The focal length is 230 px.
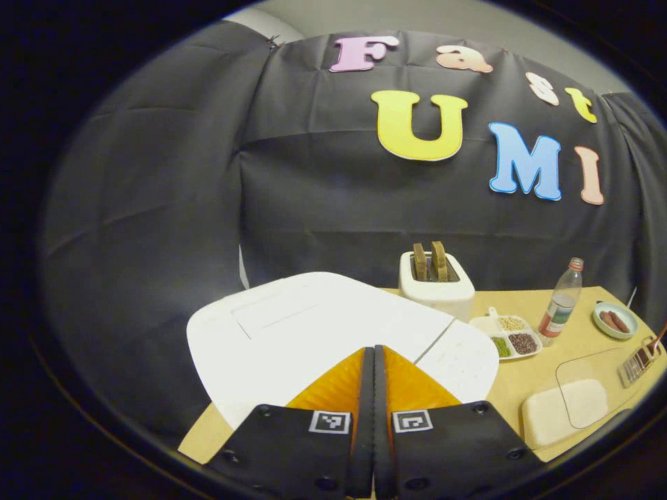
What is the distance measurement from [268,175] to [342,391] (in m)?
0.849

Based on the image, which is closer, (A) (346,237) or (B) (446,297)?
(B) (446,297)

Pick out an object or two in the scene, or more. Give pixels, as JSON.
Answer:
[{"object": "rice cooker", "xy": [313, 333]}]

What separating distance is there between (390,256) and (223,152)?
2.629 ft

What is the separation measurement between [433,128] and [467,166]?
193 mm

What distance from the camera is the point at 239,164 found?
2.672 feet

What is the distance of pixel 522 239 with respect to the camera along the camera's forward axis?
599 millimetres

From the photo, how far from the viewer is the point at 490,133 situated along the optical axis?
20.84 inches

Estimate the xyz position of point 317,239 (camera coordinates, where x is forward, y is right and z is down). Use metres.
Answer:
(0.806, -0.058, -0.041)

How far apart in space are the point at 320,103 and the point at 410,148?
15.62 inches

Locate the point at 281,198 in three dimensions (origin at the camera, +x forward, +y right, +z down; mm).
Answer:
(800, -199, -215)

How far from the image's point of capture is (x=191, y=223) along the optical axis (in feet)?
2.202

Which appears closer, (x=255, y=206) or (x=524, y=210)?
(x=524, y=210)

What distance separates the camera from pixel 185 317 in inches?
25.58

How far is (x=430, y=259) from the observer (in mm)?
408

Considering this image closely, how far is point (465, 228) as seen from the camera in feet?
2.158

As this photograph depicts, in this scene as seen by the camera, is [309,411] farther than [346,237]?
No

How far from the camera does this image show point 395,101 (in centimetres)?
59.3
